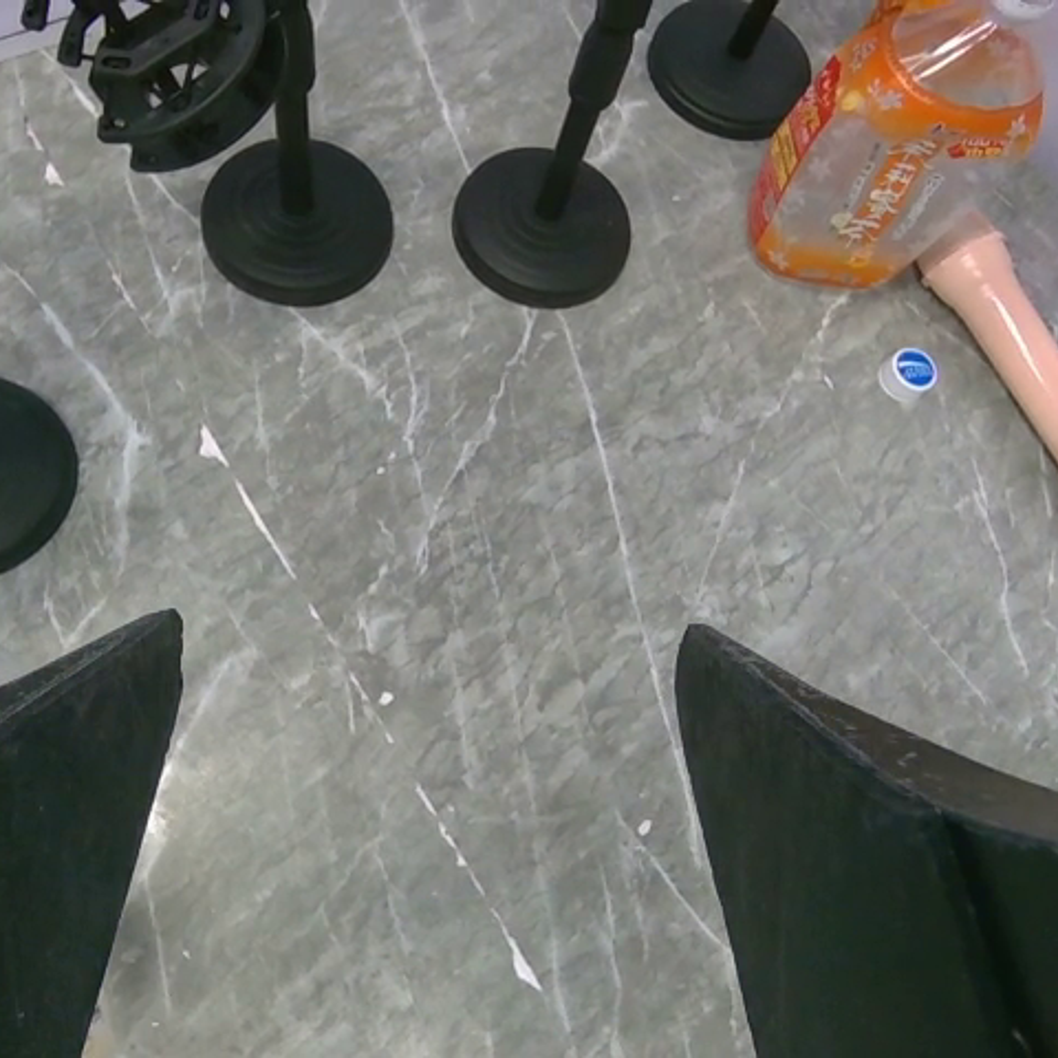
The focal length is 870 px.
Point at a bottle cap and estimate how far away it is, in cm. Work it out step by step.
Pixel: (909, 375)
Edge pixels: (884, 390), (930, 360)
Apparent size = √((930 − 884)² + (390 − 360)²) = 55 px
True size ≈ 3.3 cm
Distance = focal length × true size ÷ apparent size = 870 × 3.3 ÷ 55 = 52.2 cm
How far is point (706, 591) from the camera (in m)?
0.469
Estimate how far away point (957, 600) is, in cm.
49.0
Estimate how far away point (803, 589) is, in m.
0.478
